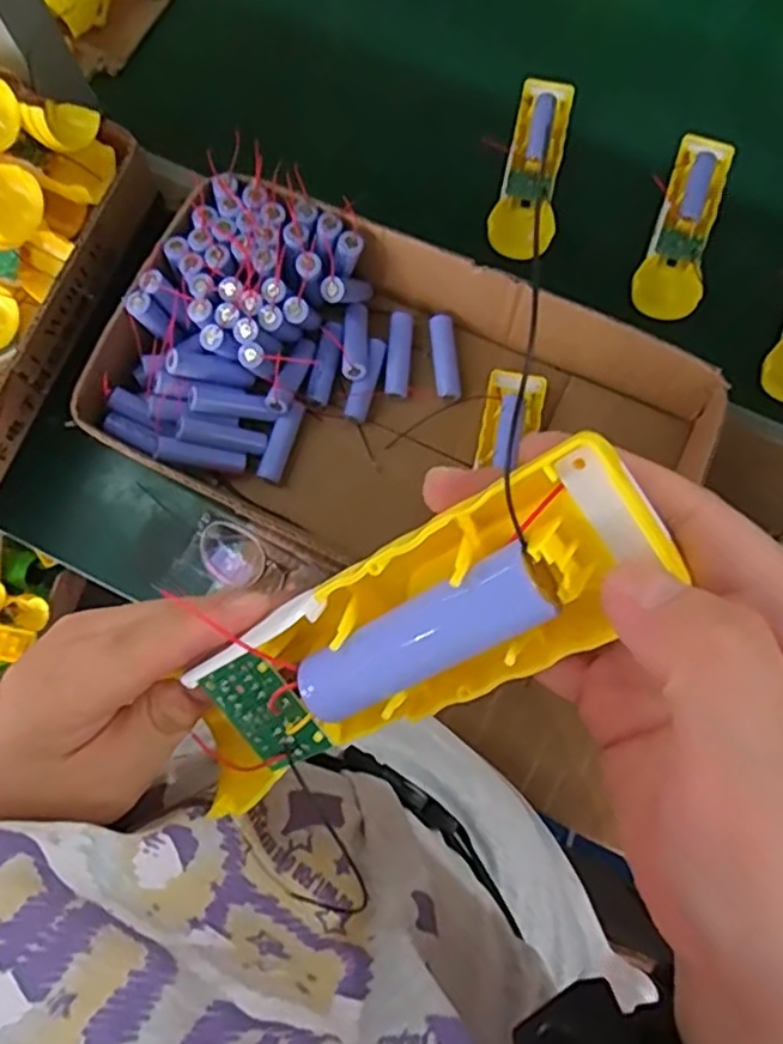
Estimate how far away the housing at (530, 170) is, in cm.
60.2
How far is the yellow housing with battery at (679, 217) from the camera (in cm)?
58.3
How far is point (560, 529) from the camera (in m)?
0.165
